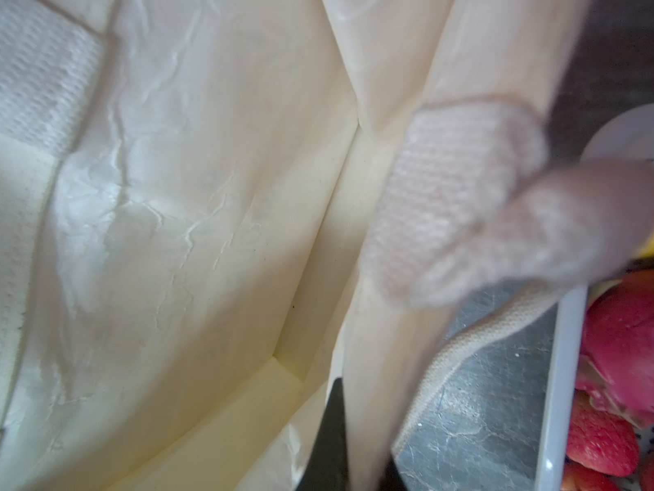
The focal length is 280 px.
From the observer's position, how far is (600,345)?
0.181 m

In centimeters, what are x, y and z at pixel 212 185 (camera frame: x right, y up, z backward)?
(-6.5, 3.3, -16.4)

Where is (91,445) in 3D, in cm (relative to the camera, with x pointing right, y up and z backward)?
(-14.8, -11.8, -18.8)

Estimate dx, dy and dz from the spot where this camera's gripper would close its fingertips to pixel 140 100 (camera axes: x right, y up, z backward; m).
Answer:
(-0.071, 0.096, -0.006)

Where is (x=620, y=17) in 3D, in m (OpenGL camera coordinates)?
(0.263, 0.191, -0.223)

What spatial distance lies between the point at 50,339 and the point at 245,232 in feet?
0.364

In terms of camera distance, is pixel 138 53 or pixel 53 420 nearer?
pixel 138 53

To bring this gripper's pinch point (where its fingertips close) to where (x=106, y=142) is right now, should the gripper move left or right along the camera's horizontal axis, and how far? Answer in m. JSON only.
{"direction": "left", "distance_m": 0.083}

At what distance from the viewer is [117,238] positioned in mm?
132

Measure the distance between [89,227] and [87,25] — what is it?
6.9 cm

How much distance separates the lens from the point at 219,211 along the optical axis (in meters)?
0.182

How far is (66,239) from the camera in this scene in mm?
116

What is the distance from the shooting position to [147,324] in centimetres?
18.0

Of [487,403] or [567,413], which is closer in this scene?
[567,413]

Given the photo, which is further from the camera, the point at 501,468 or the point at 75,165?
the point at 501,468

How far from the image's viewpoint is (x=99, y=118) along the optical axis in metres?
0.096

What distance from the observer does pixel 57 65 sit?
3.21 inches

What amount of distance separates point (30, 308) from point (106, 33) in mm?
104

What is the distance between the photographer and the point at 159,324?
187mm

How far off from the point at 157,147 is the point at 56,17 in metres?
0.045

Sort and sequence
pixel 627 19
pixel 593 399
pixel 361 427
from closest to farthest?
pixel 361 427 < pixel 593 399 < pixel 627 19

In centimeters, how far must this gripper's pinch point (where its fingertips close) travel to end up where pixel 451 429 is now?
27.0

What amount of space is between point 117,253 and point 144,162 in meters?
0.047

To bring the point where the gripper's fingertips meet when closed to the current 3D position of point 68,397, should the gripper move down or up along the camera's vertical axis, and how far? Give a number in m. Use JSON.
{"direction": "down", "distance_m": 0.028}

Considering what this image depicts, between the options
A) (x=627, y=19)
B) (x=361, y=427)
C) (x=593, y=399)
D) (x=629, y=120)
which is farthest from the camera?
(x=627, y=19)

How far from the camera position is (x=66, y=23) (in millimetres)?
79
